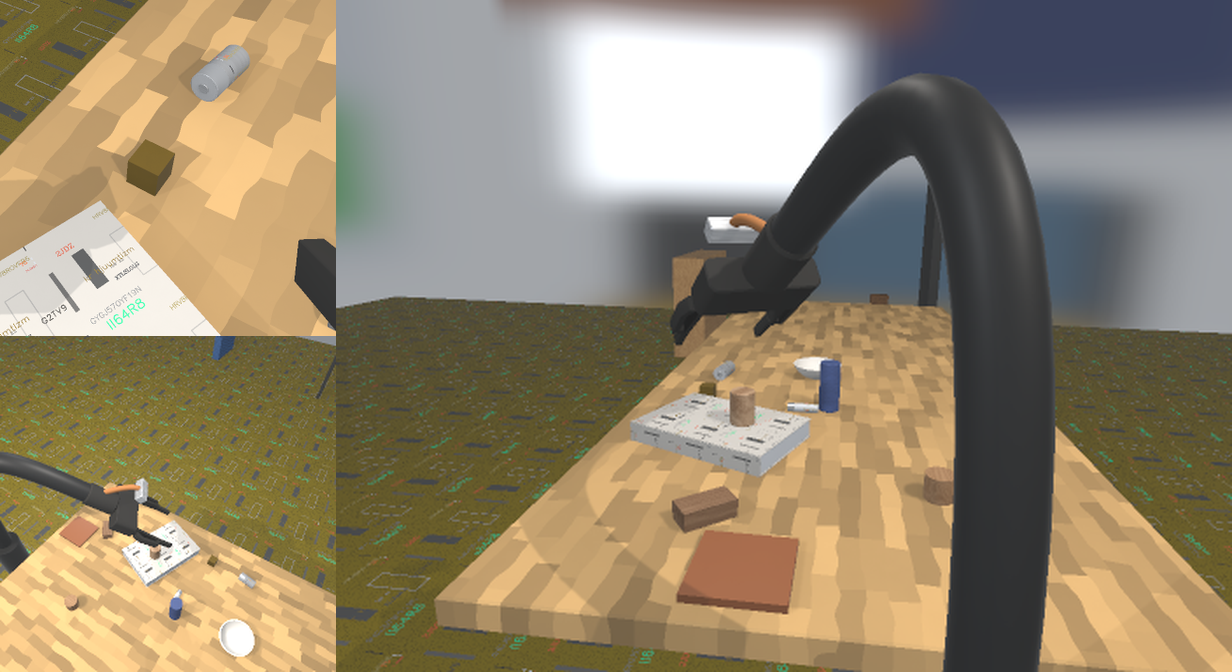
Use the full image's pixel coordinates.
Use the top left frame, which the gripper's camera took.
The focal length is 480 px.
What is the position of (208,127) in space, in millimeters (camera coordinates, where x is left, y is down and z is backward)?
(-31, -32, -396)

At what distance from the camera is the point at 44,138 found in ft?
1.21

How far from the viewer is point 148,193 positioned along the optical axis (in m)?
0.35

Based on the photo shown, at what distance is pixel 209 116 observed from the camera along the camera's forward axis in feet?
1.32

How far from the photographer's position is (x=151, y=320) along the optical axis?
263mm

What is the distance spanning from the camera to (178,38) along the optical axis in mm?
463

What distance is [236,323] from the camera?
0.975 feet

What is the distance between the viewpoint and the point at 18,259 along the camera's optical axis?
274 millimetres

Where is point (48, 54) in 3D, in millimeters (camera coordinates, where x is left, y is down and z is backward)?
(381, -364, -1515)

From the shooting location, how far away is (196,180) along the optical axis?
0.36 m

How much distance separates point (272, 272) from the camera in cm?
32.2
